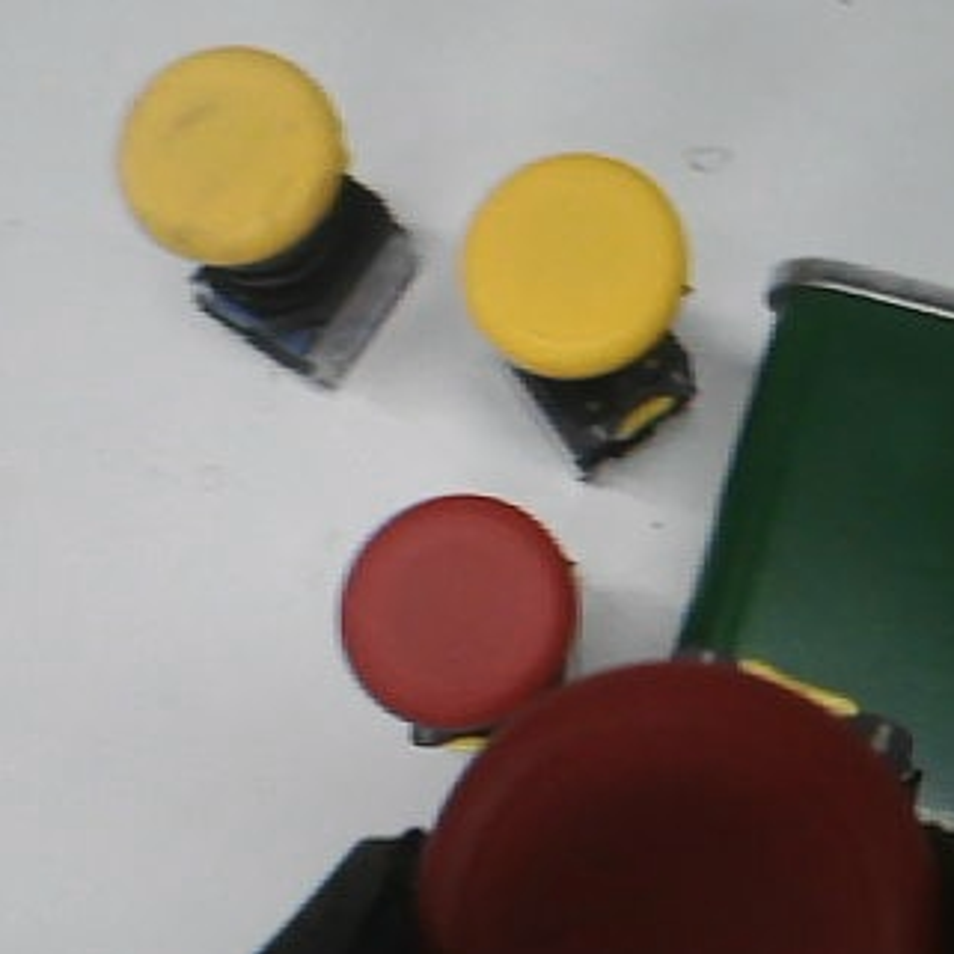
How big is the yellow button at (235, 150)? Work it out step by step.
Real size ≈ 3.7 cm
Edges: (152, 235), (309, 77)
Size in the image = √((309 - 152)² + (235 - 77)²) = 223 px
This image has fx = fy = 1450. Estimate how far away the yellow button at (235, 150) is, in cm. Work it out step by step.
Depth = focal length × real size / size in the image = 1450 × 3.7 / 223 = 24.1 cm
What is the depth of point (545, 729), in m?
0.114
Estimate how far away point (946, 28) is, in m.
0.324
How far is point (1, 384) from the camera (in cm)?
31.6
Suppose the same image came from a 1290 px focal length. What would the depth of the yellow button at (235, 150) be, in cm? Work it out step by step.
Depth = focal length × real size / size in the image = 1290 × 3.7 / 223 = 21.4 cm
